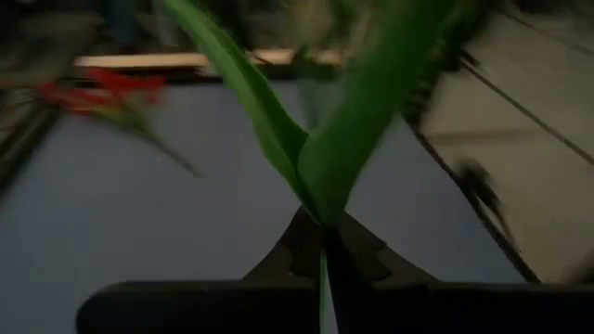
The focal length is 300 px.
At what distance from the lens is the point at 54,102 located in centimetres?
62.2

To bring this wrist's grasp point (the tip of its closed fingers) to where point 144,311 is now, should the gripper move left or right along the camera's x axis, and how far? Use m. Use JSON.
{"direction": "left", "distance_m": 0.028}

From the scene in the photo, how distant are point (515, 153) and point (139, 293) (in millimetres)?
2478

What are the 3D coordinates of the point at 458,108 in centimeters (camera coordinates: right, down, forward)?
(129.6, -49.9, 242.0)

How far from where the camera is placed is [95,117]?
612 millimetres

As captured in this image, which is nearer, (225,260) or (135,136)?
(225,260)

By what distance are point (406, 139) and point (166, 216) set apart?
465 millimetres

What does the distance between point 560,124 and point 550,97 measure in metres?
0.468

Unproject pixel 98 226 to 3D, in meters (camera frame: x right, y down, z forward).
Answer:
(-0.284, 0.081, 0.422)

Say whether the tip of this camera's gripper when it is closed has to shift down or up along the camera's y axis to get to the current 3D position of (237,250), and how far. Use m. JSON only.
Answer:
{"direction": "down", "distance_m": 0.091}

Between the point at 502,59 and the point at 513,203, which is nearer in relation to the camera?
the point at 513,203

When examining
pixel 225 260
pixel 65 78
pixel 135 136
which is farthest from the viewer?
pixel 65 78

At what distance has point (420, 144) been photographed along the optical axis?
1.968 feet

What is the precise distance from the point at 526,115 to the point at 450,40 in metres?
2.092

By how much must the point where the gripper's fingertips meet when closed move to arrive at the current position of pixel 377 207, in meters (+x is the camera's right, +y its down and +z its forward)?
(0.113, 0.040, 0.365)

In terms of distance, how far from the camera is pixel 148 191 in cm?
47.5

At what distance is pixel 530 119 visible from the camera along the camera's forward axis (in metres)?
2.348

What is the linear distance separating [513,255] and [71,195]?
0.662 m

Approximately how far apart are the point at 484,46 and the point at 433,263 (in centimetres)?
395.0

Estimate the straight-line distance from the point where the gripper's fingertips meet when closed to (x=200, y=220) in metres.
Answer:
0.367

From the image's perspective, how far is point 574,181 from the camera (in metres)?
1.830

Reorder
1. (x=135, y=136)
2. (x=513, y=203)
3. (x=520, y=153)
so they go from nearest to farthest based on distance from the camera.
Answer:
(x=135, y=136) < (x=513, y=203) < (x=520, y=153)

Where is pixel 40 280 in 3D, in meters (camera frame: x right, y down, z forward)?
(-0.314, 0.135, 0.361)

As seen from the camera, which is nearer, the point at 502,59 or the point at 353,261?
the point at 353,261

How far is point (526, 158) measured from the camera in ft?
6.488

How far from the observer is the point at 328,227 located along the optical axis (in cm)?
8.8

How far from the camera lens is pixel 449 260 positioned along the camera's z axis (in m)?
0.409
